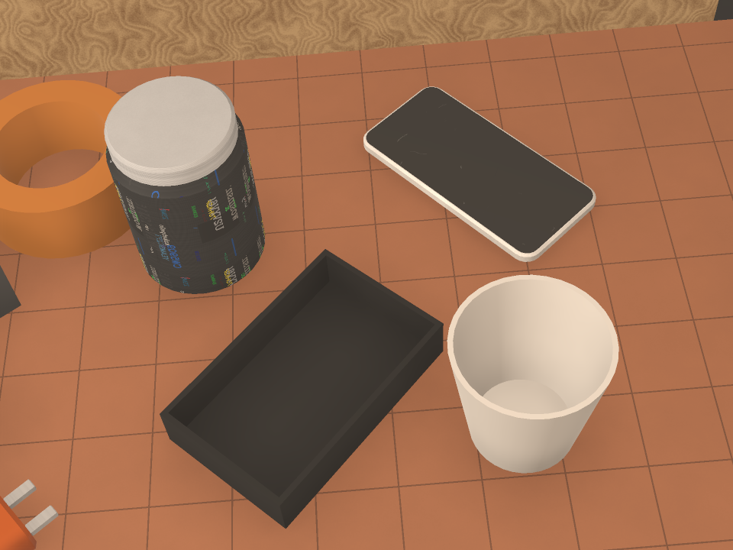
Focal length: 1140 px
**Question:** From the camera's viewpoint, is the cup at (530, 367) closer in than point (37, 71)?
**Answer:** Yep

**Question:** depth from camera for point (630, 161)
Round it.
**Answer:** About 78 cm

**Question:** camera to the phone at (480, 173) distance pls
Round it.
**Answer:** About 77 cm

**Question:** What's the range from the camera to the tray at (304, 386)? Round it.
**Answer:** About 68 cm

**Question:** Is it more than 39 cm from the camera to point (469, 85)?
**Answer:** Yep

